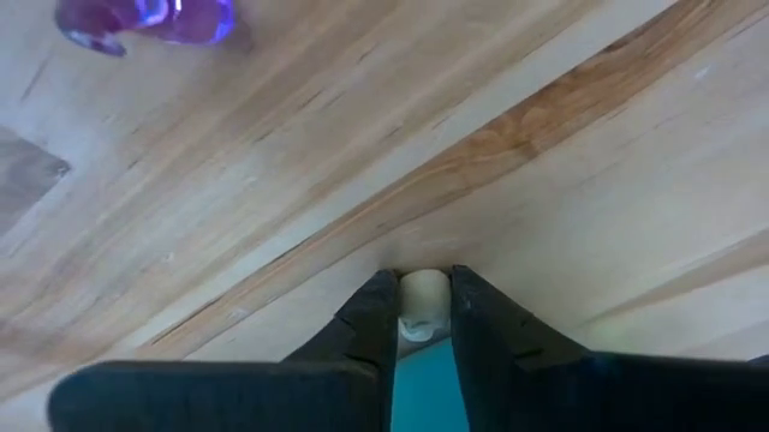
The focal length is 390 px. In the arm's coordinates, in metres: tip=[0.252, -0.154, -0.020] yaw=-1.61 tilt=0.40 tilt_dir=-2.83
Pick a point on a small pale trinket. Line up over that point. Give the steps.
Small pale trinket: pixel (419, 298)
Spot straight below the gripper: (423, 287)
Gap right in the image ≈ -0.003 m
Gap up in the image ≈ 0.006 m (as if seen from straight overhead; perspective puts the point's pixel below the landing spot)
Image right, in the arm's axes = (cos(yaw), sin(yaw)) = (cos(-1.61), sin(-1.61)) = (-0.039, -0.999)
Image up, in the arm's axes = (-sin(yaw), cos(yaw)) = (0.999, -0.039)
Move = gap right × image right + gap up × image up = -0.003 × (-0.039, -0.999) + 0.006 × (0.999, -0.039) = (0.006, 0.003) m
New position = tip + move = (0.252, -0.154) + (0.006, 0.003) = (0.258, -0.151) m
Distance to move = √(0.006² + 0.003²) = 0.007 m
Lined up already (within 0.02 m)? 0.007 < 0.02, so yes
